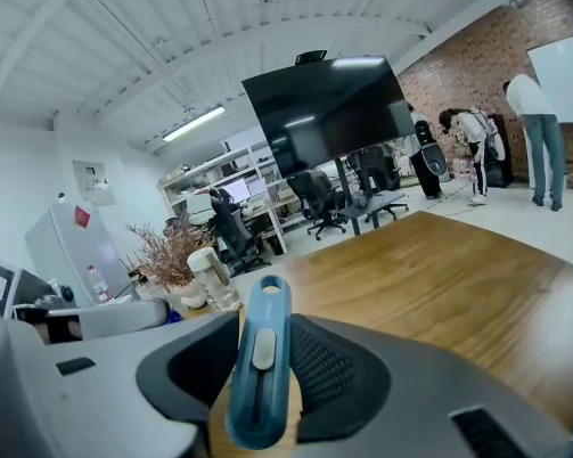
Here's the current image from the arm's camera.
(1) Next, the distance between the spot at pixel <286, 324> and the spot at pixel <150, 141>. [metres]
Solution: Just about 4.01 metres.
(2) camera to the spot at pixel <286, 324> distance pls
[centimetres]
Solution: About 10 centimetres.
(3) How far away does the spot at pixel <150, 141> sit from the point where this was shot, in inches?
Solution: About 100 inches from the camera.
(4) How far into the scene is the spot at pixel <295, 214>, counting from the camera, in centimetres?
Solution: About 350 centimetres from the camera.
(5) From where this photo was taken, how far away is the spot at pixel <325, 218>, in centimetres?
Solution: Somewhere near 250 centimetres.
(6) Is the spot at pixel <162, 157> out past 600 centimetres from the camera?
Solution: Nope.
